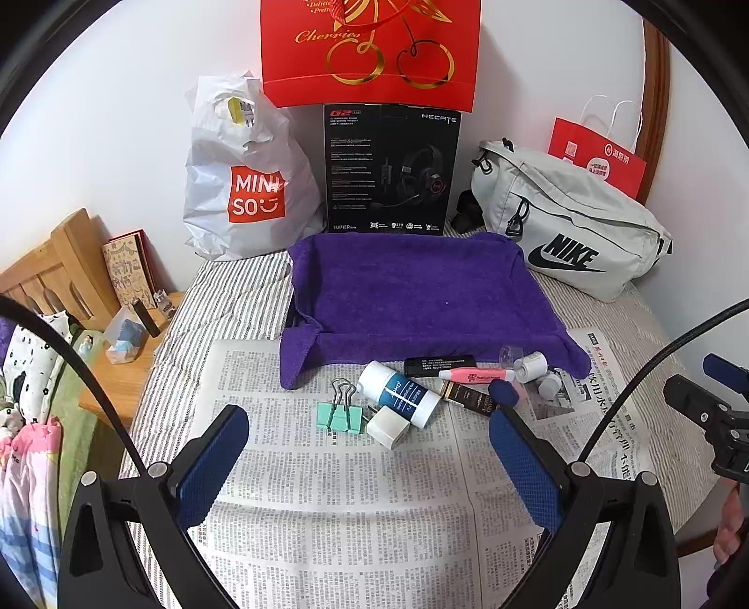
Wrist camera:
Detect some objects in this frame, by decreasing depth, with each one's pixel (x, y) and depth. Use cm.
1. black headset box: [389, 167], 40.7 cm
2. purple towel: [359, 298], 37.5 cm
3. white Nike bag: [571, 226], 36.0 cm
4. white plastic bag: [252, 190], 34.7 cm
5. pink marker: [466, 375], 28.5 cm
6. white plastic bottle: [533, 366], 27.9 cm
7. white plastic bottle: [383, 385], 25.8 cm
8. green binder clip: [339, 415], 25.6 cm
9. white power adapter: [387, 426], 23.8 cm
10. newspaper: [306, 516], 19.8 cm

